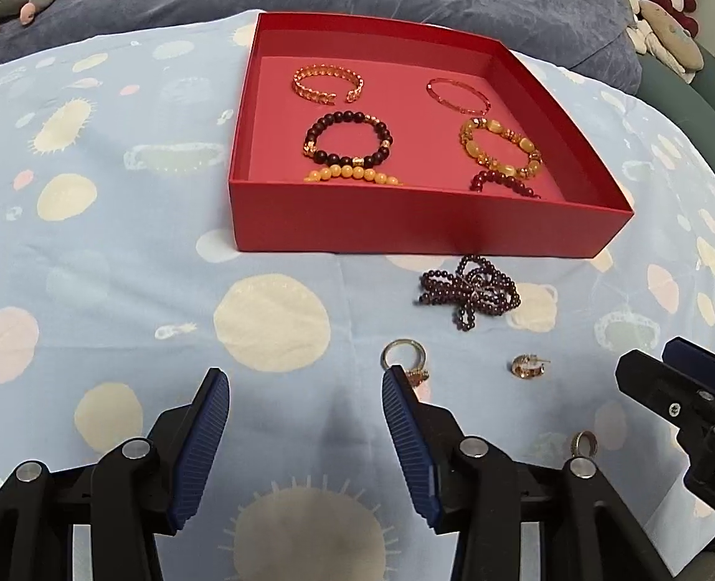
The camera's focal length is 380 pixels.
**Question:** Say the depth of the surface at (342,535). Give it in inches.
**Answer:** Roughly 5 inches.

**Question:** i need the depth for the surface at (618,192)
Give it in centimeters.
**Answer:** The depth is 21 centimeters.

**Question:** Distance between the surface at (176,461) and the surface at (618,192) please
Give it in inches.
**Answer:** That's roughly 11 inches.

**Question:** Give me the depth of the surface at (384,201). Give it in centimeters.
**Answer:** Roughly 17 centimeters from the viewpoint.

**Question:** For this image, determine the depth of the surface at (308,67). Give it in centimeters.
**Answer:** The surface at (308,67) sits about 29 centimeters away.

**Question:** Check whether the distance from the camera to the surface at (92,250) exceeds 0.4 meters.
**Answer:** no

